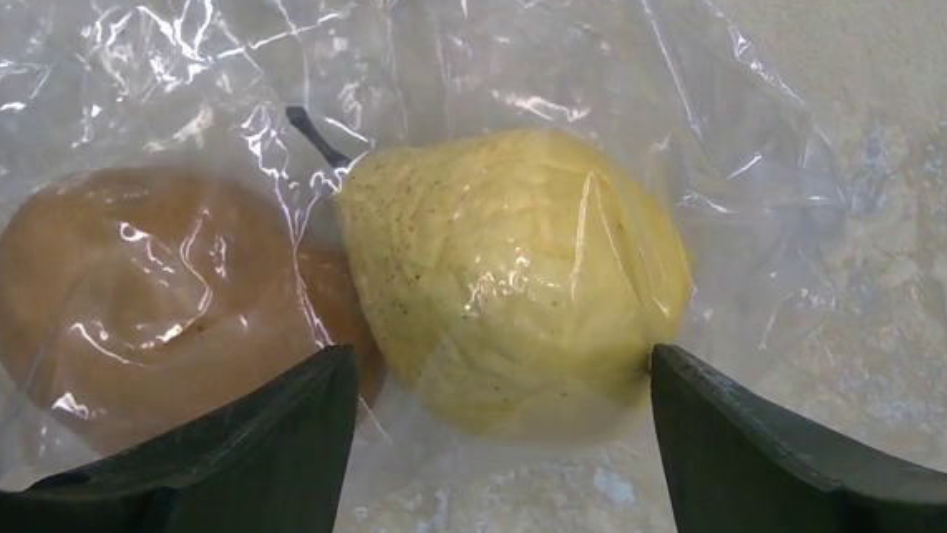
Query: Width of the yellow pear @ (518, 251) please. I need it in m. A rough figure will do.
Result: 0.07 m
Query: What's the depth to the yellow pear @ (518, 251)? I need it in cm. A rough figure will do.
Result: 14 cm
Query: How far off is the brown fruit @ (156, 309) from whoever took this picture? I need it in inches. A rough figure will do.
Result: 6 in
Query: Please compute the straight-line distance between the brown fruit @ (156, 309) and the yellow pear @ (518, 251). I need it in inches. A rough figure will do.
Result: 3 in
